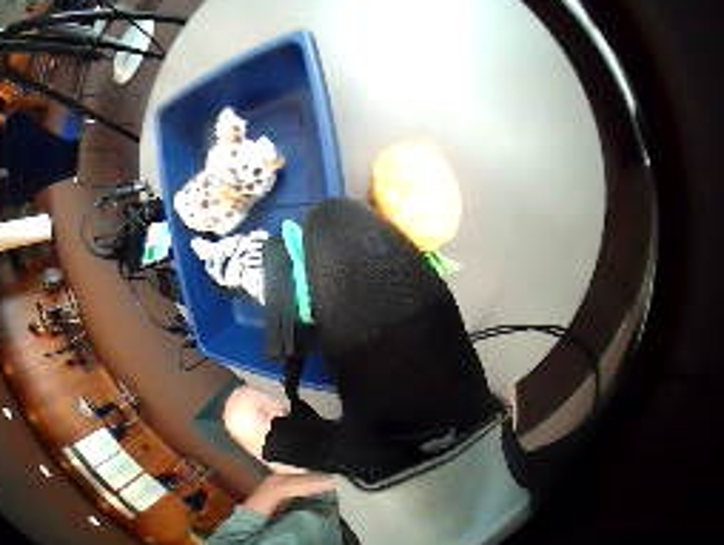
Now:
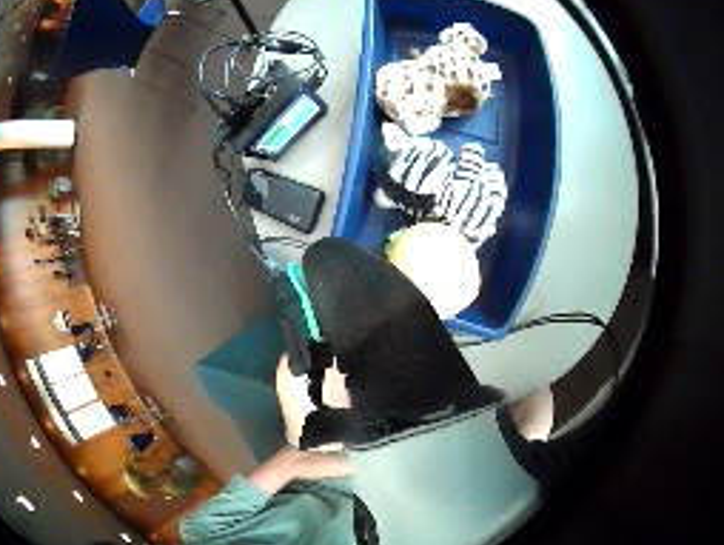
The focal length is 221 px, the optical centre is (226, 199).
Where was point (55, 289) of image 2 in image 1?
[72, 378]
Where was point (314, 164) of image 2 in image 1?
hidden
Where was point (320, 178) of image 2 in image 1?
hidden
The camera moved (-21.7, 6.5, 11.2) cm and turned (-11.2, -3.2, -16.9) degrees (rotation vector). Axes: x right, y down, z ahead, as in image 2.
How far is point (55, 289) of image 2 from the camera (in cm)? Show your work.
Same point in image 1: (72, 378)
Lens distortion: too large to triangulate
Depth ≈ 330.8 cm
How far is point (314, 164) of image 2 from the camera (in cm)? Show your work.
Same point in image 1: hidden, so can't triangulate
Depth ≈ 35.2 cm
